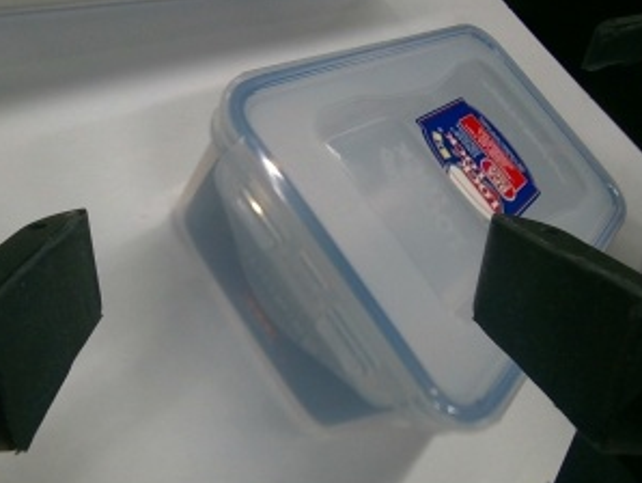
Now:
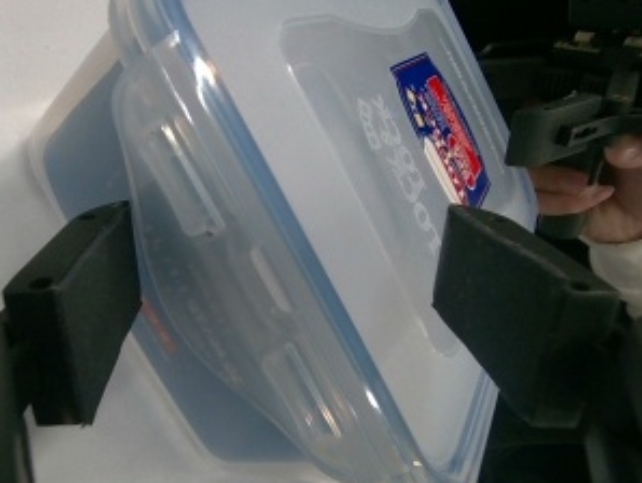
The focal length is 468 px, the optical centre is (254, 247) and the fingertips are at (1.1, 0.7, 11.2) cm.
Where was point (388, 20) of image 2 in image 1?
[418, 83]
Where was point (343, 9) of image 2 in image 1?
[371, 87]
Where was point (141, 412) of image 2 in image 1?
[258, 388]
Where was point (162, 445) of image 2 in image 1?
[278, 414]
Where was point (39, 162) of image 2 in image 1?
[183, 223]
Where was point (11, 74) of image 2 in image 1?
[163, 170]
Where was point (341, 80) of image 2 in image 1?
[366, 139]
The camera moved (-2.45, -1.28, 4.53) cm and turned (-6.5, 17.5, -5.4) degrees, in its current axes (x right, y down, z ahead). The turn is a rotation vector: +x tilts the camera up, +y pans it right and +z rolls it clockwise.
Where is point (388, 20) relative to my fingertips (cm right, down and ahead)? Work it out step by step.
Same point in image 1: (418, 83)
Lens distortion: small
Corrected for the turn = (418, 83) rotated by (6.5, -17.5, 5.4) degrees = (289, 43)
Shift in x = 289 - 388 = -99 px
Pixels from centre = 289 - 254 = 35 px
Depth = (focal length * move right - pixels from centre * move ahead) / shift = (468 * (-2.45) - 35 * 4.53) / (-99) = (-1146.6 - 158.55) / (-99) = -1305.15 / (-99) = 13.2 cm
Right of the camera = (x - centre x) * depth / focal length = (388 - 254) * 13.2 / 468 = 3.8 cm
Down from the camera = (y - centre y) * depth / focal length = (20 - 247) * 13.2 / 468 = -6.4 cm
From the fingertips = (right, down, depth) - fingertips = (3.8, -6.4, 13.2) - (1.1, 0.7, 11.2) = (2.7, -7.1, 2.0) cm
Would closing now pinch that exact spot? no
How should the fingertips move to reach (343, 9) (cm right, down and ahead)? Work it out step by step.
Same point in image 1: (371, 87)
Lens distortion: small
Corrected for the turn = (371, 87) rotated by (6.5, -17.5, 5.4) degrees = (245, 37)
Shift in x = 245 - 343 = -98 px
Pixels from centre = 245 - 254 = -9 px
Depth = (focal length * move right - pixels from centre * move ahead) / shift = (468 * (-2.45) - (-9) * 4.53) / (-98) = (-1146.6 - (-40.77)) / (-98) = -1105.83 / (-98) = 11.3 cm
Right of the camera = (x - centre x) * depth / focal length = (343 - 254) * 11.3 / 468 = 2.1 cm
Down from the camera = (y - centre y) * depth / focal length = (9 - 247) * 11.3 / 468 = -5.7 cm
From the fingertips = (right, down, depth) - fingertips = (2.1, -5.7, 11.3) - (1.1, 0.7, 11.2) = (1.0, -6.4, 0.1) cm
Would closing now pinch that exact spot? no
